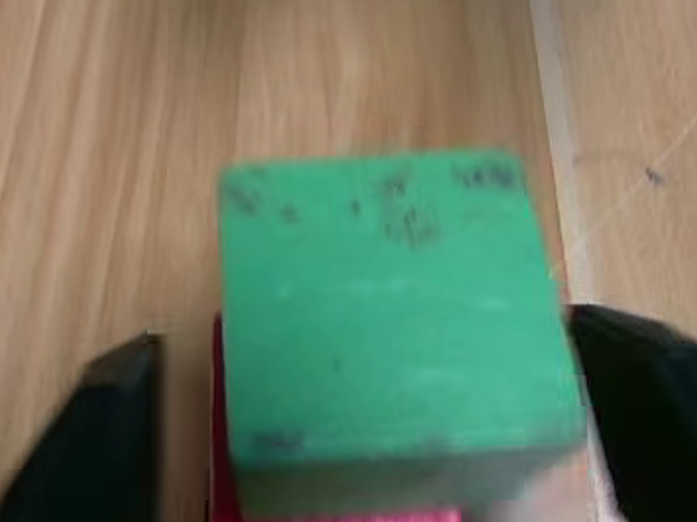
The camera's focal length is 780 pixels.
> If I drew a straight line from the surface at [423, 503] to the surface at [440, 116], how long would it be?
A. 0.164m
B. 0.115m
B. 0.115m
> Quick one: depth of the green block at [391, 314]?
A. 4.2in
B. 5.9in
A. 4.2in
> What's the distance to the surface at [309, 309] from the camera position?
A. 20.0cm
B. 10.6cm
B. 10.6cm
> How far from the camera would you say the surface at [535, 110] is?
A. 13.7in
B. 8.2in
B. 8.2in
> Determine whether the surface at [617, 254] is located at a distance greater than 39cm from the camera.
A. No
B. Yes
A. No
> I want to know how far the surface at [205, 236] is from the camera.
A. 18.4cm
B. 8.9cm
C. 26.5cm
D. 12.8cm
A. 18.4cm
